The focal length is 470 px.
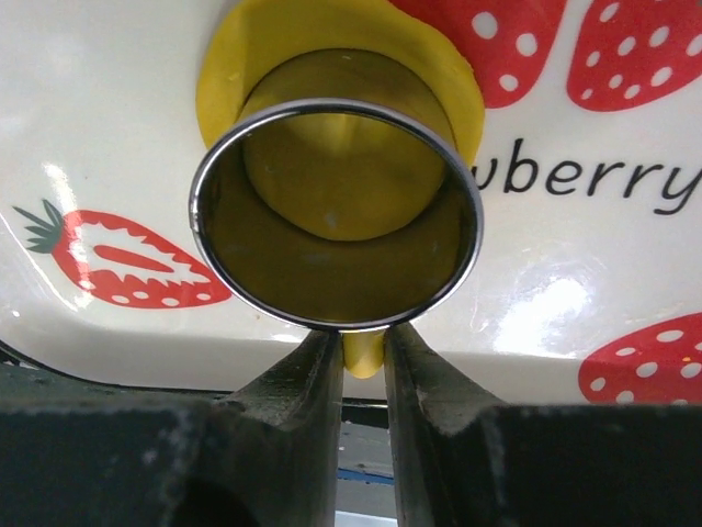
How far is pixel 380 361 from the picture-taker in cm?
13.6

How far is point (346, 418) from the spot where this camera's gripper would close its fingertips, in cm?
10.2

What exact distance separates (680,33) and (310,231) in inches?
3.90

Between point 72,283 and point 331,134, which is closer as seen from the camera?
point 331,134

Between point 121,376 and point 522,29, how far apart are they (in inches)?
7.49

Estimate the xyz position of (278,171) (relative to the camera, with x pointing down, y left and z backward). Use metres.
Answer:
(-0.024, 0.019, -0.125)

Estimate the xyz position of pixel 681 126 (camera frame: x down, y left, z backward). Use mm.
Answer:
(-33, -81, -112)

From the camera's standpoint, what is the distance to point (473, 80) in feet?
0.341

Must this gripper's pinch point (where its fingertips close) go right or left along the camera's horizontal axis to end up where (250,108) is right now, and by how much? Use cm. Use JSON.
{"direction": "left", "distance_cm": 2.7}

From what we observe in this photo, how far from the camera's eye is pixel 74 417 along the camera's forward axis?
0.114 feet

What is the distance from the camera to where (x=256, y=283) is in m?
0.116

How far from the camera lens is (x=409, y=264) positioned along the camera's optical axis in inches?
4.80

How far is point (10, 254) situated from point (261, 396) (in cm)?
13.4

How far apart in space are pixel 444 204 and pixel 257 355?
109 millimetres

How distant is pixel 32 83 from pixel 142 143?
2.8cm

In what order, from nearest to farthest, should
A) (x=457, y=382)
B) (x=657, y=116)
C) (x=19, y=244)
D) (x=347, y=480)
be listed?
(x=457, y=382), (x=657, y=116), (x=19, y=244), (x=347, y=480)

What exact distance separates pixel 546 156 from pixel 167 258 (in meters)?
0.122

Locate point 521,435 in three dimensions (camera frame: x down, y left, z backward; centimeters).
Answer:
(1.2, -1.2, -3.3)

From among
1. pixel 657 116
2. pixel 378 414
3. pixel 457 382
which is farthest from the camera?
pixel 378 414

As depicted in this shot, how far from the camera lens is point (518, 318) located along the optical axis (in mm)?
166

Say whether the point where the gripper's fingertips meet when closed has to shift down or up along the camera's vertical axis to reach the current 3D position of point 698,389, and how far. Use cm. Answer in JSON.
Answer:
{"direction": "down", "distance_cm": 3.1}

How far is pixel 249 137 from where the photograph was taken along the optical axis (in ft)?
0.392

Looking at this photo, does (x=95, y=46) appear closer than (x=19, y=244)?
Yes

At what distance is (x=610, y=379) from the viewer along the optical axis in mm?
180

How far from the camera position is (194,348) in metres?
0.194

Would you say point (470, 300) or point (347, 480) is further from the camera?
point (347, 480)

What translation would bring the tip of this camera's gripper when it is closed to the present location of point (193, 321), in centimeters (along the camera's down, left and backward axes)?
(0.4, 6.5, -3.4)
